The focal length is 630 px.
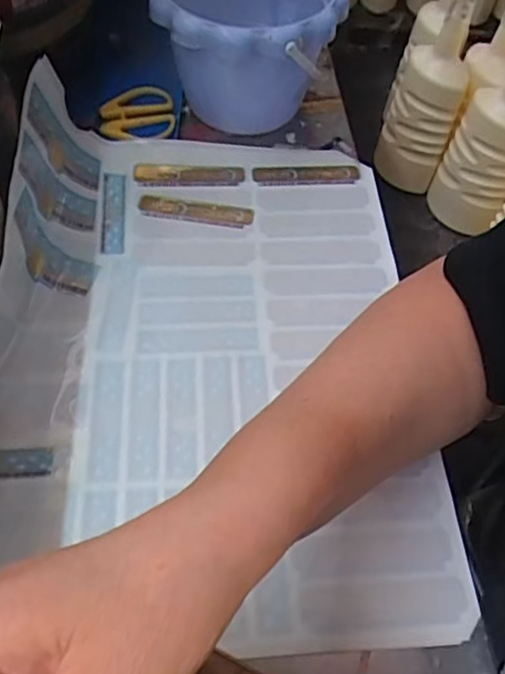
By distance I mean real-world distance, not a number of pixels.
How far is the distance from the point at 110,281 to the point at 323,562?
0.813 feet

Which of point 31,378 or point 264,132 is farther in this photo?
point 264,132

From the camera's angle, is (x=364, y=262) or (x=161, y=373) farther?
(x=364, y=262)

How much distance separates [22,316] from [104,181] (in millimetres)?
146

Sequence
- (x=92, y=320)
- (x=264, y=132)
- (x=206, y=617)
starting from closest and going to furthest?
(x=206, y=617) → (x=92, y=320) → (x=264, y=132)

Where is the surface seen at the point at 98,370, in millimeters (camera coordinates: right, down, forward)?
(-102, 22, 416)

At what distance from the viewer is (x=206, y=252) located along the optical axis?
0.486 m

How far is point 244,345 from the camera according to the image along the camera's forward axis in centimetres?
43.7

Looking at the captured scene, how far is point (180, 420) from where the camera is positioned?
0.404 meters

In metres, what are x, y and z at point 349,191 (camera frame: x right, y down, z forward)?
(0.083, -0.125, 0.533)

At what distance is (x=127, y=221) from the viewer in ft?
1.629

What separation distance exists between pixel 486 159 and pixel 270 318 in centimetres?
48.4

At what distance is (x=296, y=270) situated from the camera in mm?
482

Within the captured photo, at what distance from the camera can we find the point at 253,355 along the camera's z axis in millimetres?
434

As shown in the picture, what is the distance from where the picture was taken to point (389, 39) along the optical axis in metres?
1.310

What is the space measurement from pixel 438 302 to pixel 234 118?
31.5 centimetres

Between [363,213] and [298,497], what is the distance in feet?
1.097

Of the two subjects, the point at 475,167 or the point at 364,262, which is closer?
the point at 364,262

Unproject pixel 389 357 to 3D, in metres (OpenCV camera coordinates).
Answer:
(0.065, 0.010, 0.297)

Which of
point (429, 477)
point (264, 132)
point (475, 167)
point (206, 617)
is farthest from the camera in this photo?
point (475, 167)

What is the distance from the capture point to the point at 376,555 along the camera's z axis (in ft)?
1.203

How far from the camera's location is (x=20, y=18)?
43.1 cm

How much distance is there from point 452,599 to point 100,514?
0.208m
